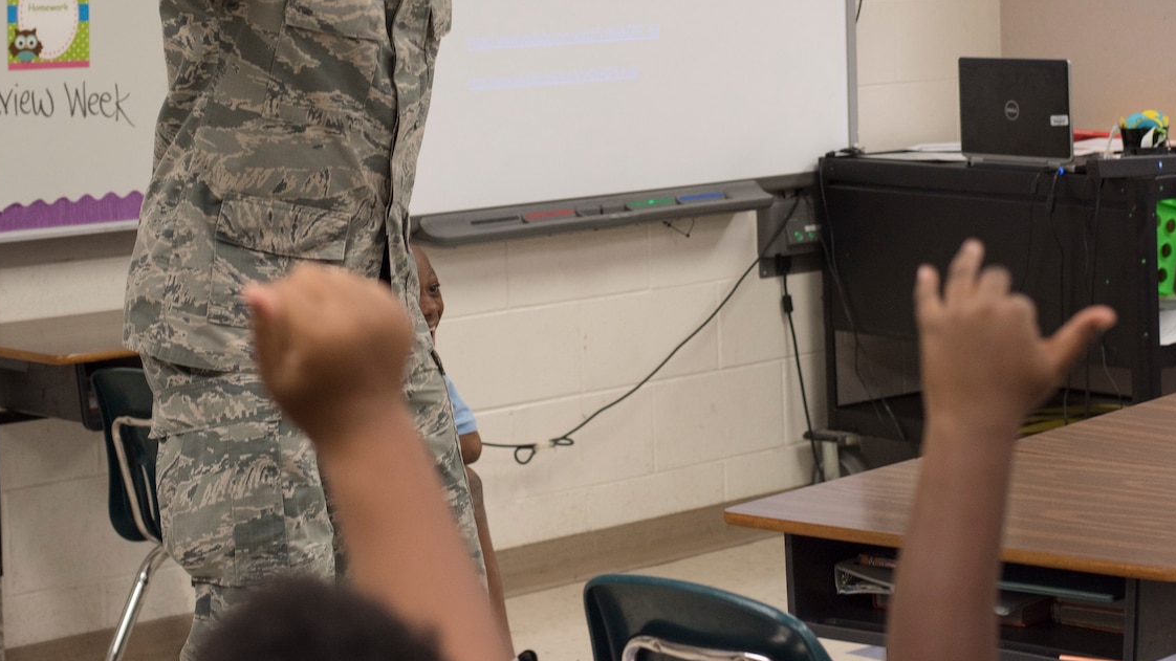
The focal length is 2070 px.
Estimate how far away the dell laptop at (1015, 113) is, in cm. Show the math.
Endpoints: (960, 108), (1069, 108)
True size ≈ 24.5 cm
Apparent size = 1069 - 960 = 109 px
Depth = focal length * true size / apparent size = 2070 * 24.5 / 109 = 465.3 cm
